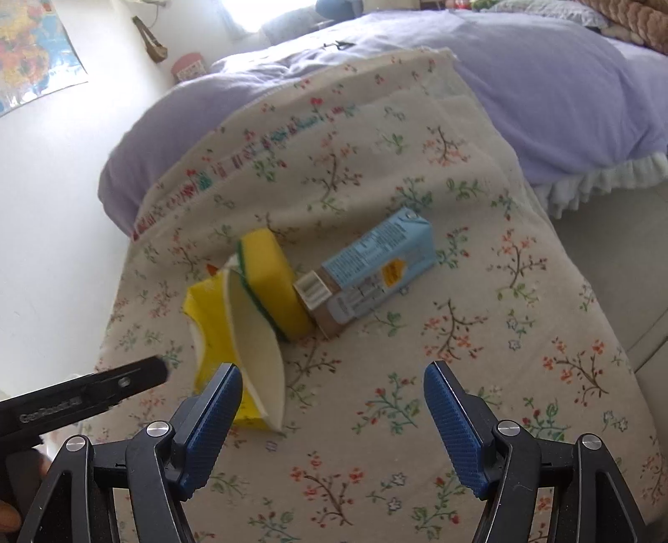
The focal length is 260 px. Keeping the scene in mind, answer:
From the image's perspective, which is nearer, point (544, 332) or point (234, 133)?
point (544, 332)

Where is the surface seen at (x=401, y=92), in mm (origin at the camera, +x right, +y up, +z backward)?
(75, 211, -275)

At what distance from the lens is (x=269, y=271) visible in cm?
20.2

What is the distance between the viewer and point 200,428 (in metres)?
0.070

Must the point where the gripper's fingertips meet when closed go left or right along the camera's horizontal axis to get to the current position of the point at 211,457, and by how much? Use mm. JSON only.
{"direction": "left", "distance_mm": 40}

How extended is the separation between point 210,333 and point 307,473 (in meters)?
0.133

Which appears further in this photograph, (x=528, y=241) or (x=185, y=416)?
(x=528, y=241)

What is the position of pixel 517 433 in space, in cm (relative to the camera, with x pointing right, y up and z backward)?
(5.3, -4.5, -6.4)

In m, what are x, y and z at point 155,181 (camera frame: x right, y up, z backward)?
(-0.225, 0.121, -0.298)

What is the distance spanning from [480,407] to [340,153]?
0.850 ft

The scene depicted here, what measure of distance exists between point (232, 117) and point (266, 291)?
0.657 ft

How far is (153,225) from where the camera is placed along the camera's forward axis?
1.052 feet

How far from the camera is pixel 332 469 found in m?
0.185

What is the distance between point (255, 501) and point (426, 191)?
1.046 ft

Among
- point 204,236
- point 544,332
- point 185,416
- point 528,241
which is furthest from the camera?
point 204,236

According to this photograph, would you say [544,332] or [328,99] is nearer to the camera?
[544,332]

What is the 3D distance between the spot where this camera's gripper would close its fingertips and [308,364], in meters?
0.125

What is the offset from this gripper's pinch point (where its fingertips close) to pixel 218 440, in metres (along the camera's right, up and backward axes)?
(-0.039, -0.016, 0.051)

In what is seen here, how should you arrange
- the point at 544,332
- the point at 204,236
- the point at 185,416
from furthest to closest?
the point at 204,236, the point at 544,332, the point at 185,416

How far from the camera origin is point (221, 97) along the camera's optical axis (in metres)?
0.267

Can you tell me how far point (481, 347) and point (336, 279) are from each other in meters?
0.128

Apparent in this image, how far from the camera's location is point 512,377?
181mm

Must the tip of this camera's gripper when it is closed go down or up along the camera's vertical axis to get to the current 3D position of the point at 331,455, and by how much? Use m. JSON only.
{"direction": "down", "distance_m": 0.099}

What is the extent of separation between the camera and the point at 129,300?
0.399 m

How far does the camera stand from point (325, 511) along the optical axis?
164mm

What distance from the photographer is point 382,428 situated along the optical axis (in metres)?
0.194

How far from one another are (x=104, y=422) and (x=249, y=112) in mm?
436
